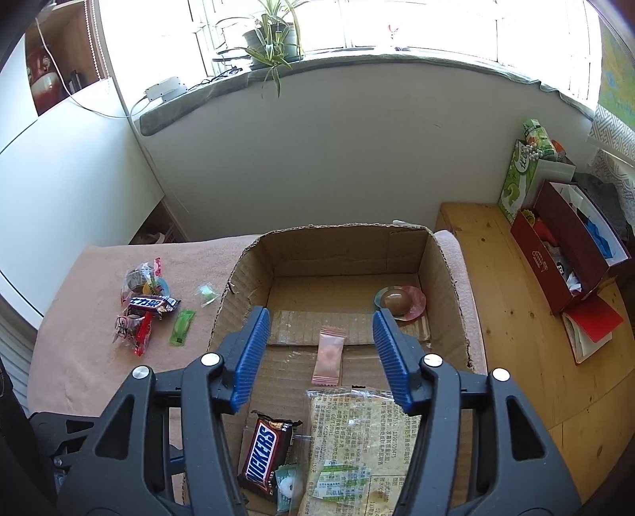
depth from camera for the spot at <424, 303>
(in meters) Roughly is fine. About 0.20 meters.
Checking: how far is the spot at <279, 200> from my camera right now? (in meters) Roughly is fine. About 0.75 meters.
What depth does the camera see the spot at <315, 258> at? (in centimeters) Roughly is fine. About 24 centimeters.
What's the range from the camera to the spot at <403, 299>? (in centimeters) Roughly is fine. About 20 centimeters.
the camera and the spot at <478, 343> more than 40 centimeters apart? No.
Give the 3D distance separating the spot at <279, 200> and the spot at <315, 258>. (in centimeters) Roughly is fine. About 55 centimeters.
